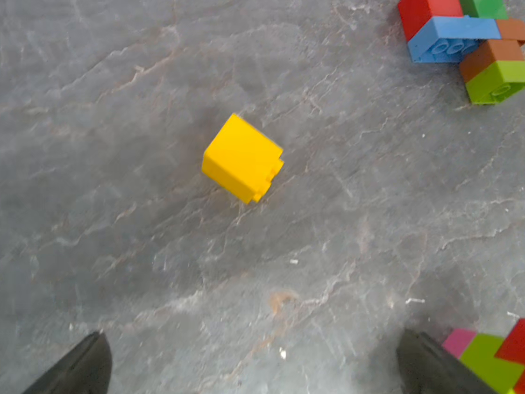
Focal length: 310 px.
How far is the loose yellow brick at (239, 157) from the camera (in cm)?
18.3
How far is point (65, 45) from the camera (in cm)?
21.7
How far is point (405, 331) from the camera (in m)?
0.214
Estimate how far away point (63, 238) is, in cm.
18.6
